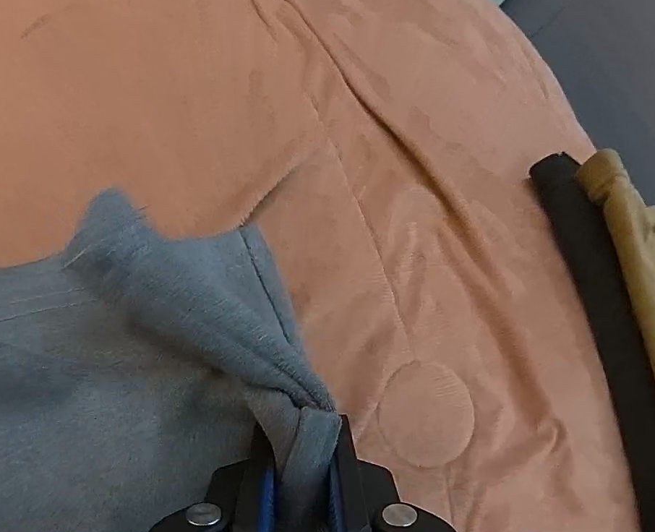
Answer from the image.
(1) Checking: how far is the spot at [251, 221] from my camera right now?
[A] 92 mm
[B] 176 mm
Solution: B
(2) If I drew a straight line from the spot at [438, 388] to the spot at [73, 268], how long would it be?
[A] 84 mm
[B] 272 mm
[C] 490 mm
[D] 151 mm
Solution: D
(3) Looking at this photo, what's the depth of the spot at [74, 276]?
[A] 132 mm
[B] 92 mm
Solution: A
